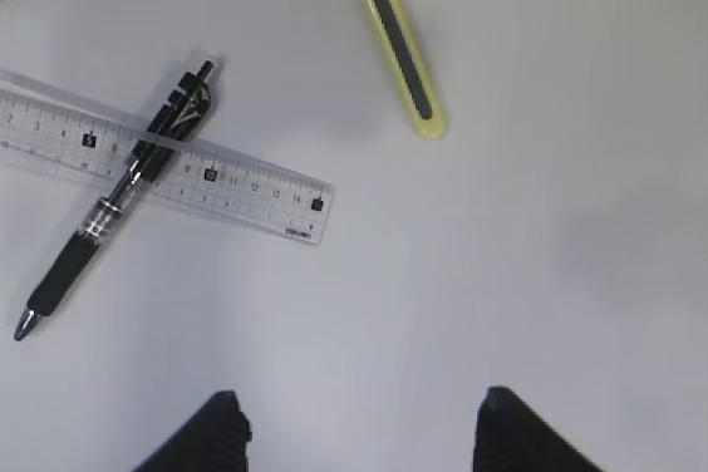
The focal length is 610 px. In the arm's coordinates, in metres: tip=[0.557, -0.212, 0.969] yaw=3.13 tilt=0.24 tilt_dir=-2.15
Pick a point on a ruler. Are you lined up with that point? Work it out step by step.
Ruler: pixel (11, 128)
Where the gripper would land: (303, 247)
Offset right in the picture: about -0.117 m
Offset up in the picture: about 0.054 m
Picture right, in the arm's axes = (cos(yaw), sin(yaw)) = (cos(3.13), sin(3.13)) = (-1.000, 0.012)
Picture up, in the arm's axes = (-sin(yaw), cos(yaw)) = (-0.012, -1.000)
Move = offset right * picture right + offset up * picture up = -0.117 * (-1.000, 0.012) + 0.054 * (-0.012, -1.000) = (0.116, -0.055) m
New position = tip + move = (0.557, -0.212) + (0.116, -0.055) = (0.673, -0.267) m
Length of the move = sqrt(0.116^2 + (-0.055)^2) = 0.128 m
Lined up (within 0.02 m)? 0.128 >= 0.02, so no
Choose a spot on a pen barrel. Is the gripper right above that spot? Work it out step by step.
Pen barrel: pixel (78, 251)
Where the gripper would land: (303, 247)
Offset right in the picture: about -0.097 m
Offset up in the picture: about 0.002 m
Picture right, in the arm's axes = (cos(yaw), sin(yaw)) = (cos(3.13), sin(3.13)) = (-1.000, 0.012)
Picture up, in the arm's axes = (-sin(yaw), cos(yaw)) = (-0.012, -1.000)
Move = offset right * picture right + offset up * picture up = -0.097 * (-1.000, 0.012) + 0.002 * (-0.012, -1.000) = (0.097, -0.003) m
New position = tip + move = (0.557, -0.212) + (0.097, -0.003) = (0.654, -0.215) m
Length of the move = sqrt(0.097^2 + (-0.003)^2) = 0.097 m
Lined up (within 0.02 m)? 0.097 >= 0.02, so no
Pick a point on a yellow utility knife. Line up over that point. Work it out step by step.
Yellow utility knife: pixel (399, 43)
Where the gripper would land: (303, 247)
Offset right in the picture: about 0.046 m
Offset up in the picture: about 0.092 m
Picture right, in the arm's axes = (cos(yaw), sin(yaw)) = (cos(3.13), sin(3.13)) = (-1.000, 0.012)
Picture up, in the arm's axes = (-sin(yaw), cos(yaw)) = (-0.012, -1.000)
Move = offset right * picture right + offset up * picture up = 0.046 * (-1.000, 0.012) + 0.092 * (-0.012, -1.000) = (-0.047, -0.091) m
New position = tip + move = (0.557, -0.212) + (-0.047, -0.091) = (0.510, -0.303) m
Length of the move = sqrt((-0.047)^2 + (-0.091)^2) = 0.102 m
Lined up to begin with (within 0.02 m)? 0.102 >= 0.02, so no
